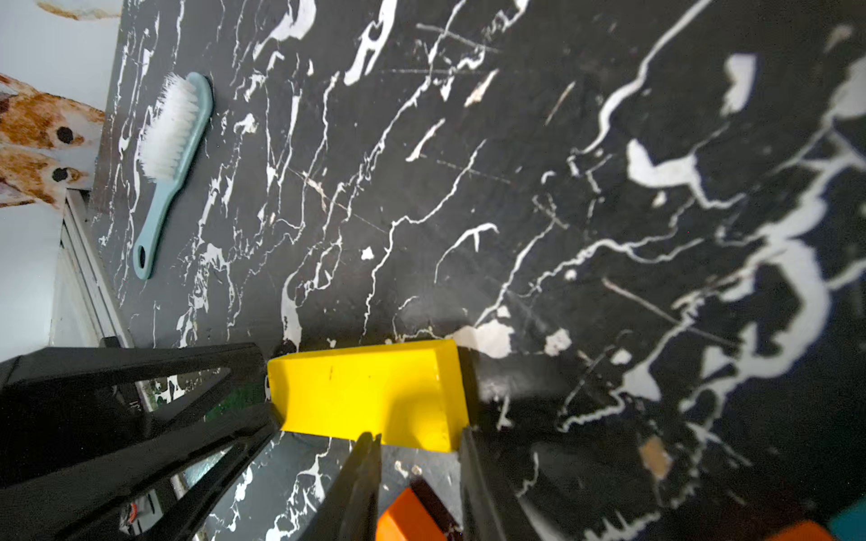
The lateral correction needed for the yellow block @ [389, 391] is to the left.
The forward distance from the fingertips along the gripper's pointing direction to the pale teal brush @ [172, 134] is 134 mm.
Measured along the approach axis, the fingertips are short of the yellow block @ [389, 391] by 9 mm.
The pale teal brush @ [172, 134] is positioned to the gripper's left.
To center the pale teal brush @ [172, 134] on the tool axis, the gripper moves 151 mm to the left and 77 mm up.
